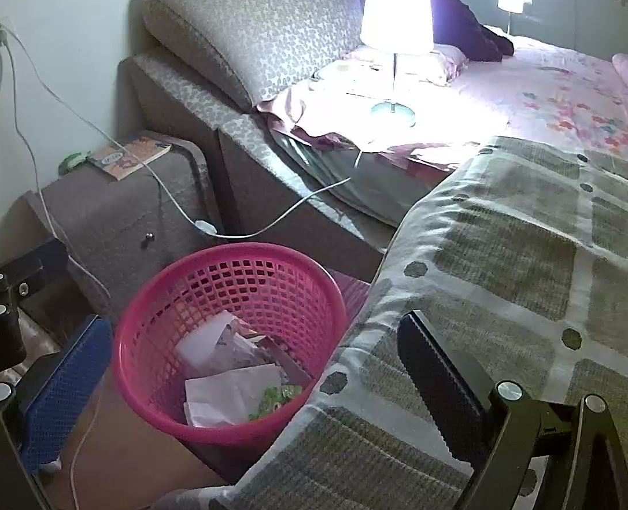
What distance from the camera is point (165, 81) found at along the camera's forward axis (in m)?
0.86

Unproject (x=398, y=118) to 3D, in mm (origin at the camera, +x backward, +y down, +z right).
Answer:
(-791, -315, 210)

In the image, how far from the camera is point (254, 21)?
2.862 feet

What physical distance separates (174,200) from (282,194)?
28.3cm

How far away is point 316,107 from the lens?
33.43 inches

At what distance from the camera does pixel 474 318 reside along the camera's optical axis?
0.21m

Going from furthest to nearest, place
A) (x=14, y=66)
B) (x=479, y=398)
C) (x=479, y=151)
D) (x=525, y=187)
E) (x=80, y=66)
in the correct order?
(x=80, y=66) > (x=14, y=66) > (x=479, y=151) > (x=525, y=187) > (x=479, y=398)

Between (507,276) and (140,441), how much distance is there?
0.88 meters

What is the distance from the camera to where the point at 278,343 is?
1.412 ft

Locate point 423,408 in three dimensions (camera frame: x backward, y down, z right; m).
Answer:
(-0.172, 0.082, 0.061)

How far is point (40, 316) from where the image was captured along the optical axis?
0.91 m

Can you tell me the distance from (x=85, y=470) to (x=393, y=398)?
90.3cm

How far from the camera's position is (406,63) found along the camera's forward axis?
1.00 m

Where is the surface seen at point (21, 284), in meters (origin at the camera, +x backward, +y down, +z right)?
(-0.104, 0.015, -0.112)

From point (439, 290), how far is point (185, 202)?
2.617 feet

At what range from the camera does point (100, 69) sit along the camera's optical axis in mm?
842

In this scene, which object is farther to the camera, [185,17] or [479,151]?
[185,17]

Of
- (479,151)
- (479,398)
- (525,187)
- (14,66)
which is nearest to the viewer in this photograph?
(479,398)

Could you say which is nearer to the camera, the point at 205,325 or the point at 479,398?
the point at 479,398

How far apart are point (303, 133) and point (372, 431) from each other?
2.466 feet

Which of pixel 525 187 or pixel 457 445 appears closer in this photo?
pixel 457 445

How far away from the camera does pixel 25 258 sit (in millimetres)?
114

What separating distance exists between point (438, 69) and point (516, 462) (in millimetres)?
1142
